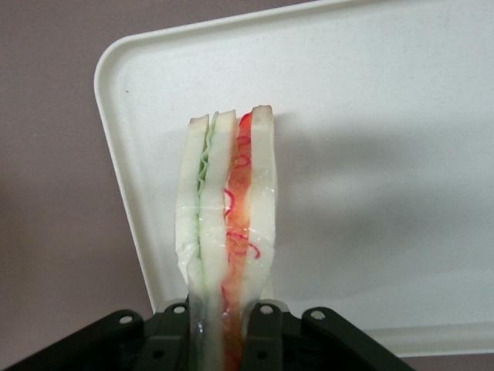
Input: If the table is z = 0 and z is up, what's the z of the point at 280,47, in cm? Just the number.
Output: 0.0
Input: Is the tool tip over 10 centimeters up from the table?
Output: nope
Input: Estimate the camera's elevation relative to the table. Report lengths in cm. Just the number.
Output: 21.7
